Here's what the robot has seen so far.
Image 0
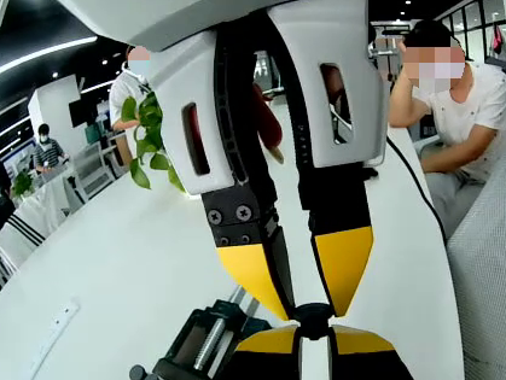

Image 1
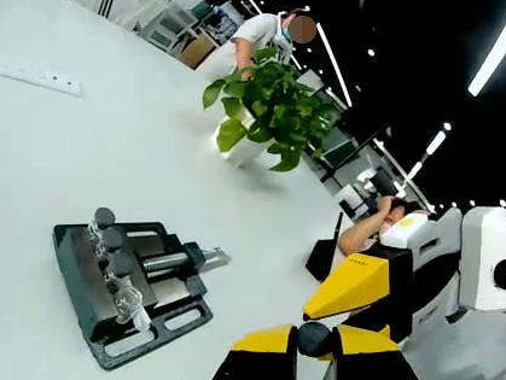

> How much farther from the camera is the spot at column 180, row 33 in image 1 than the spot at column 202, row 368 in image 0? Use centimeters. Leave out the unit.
246
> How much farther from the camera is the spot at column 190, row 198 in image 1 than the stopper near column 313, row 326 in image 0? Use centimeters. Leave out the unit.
32
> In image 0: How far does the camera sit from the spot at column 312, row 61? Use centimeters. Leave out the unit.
7
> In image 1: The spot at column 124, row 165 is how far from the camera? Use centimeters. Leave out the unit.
35
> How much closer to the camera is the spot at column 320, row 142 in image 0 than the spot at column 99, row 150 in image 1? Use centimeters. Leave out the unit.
24
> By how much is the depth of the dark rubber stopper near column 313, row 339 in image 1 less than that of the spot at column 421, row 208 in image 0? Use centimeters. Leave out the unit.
26
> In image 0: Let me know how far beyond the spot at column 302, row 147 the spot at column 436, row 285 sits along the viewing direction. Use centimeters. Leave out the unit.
14
